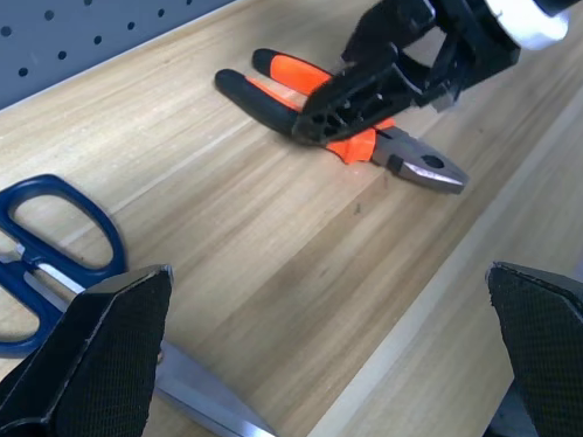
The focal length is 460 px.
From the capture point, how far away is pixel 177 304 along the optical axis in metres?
0.201

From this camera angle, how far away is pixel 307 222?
0.778 feet

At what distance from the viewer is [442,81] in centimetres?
19.1

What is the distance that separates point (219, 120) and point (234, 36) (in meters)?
0.086

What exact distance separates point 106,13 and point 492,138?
0.253 m

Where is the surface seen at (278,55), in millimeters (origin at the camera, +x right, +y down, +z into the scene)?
(-8, -100, 287)

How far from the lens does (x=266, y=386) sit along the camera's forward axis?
0.183 meters

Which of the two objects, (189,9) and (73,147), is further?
(189,9)

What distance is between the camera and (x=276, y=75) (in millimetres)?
289

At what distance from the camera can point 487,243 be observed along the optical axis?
24.4 centimetres

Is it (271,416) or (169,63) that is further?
(169,63)

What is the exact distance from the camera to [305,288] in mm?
214

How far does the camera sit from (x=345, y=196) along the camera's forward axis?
251 millimetres

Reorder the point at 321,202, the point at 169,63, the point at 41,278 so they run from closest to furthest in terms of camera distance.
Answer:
the point at 41,278, the point at 321,202, the point at 169,63

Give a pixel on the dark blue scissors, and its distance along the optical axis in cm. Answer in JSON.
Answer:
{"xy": [32, 259], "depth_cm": 19.7}

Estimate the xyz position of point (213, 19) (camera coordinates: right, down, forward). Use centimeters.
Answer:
(-5.7, -14.4, 33.8)

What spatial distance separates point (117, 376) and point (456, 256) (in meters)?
0.198

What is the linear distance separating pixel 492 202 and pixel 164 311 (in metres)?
0.219
